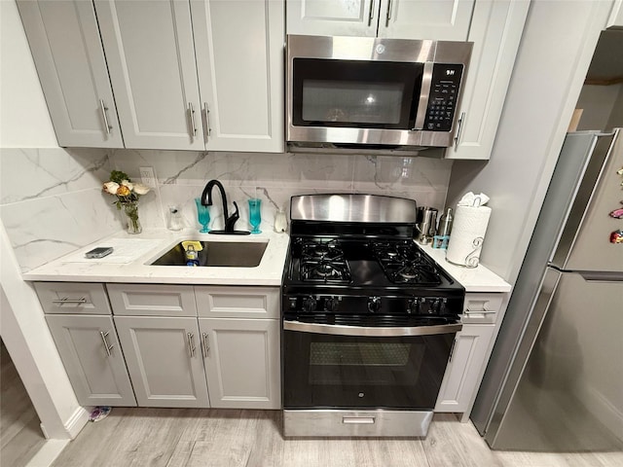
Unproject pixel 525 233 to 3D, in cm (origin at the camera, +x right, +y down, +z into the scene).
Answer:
(92, 0, 110)

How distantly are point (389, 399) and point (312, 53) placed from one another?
1650 mm

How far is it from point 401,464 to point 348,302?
96cm

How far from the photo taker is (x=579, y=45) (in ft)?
2.96

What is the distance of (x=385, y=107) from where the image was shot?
1.17 meters

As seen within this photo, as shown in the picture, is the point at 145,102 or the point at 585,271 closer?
the point at 585,271

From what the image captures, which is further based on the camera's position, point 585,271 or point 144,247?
point 144,247

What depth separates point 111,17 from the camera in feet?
3.55

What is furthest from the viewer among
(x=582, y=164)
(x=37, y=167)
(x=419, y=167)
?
(x=419, y=167)

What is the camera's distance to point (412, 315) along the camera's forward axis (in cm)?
112

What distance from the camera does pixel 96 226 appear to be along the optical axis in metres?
1.49

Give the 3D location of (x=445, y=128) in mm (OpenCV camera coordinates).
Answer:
(629, -491, 1199)

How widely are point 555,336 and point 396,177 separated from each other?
1.10 m

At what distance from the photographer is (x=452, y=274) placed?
49.0 inches

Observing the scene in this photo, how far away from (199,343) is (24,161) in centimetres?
111

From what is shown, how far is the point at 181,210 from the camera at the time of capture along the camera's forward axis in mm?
1694

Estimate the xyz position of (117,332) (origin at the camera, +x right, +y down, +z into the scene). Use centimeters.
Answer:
(-94, 48, 124)

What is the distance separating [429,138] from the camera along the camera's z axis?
3.97ft

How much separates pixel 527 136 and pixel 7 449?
289 centimetres

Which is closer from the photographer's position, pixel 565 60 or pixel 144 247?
pixel 565 60

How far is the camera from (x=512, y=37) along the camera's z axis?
1.12 m

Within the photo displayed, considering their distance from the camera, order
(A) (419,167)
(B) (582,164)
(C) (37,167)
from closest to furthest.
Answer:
(B) (582,164) → (C) (37,167) → (A) (419,167)

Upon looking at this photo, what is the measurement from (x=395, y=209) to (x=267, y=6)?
121cm
